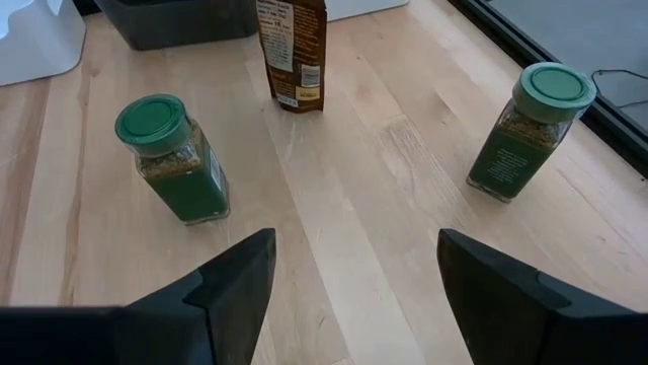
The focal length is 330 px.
tool tip to the green-lidded spice jar at pixel <554, 91> along axis (cm) = 11.5
tool tip to the orange-brown packet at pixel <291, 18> along axis (cm) = 22.5
hand lateral shift for the orange-brown packet (cm) = left by 4.1
sideways and up-down gripper shift to the green-lidded spice jar at pixel <554, 91> (cm) = right by 13.2 and up by 3.9
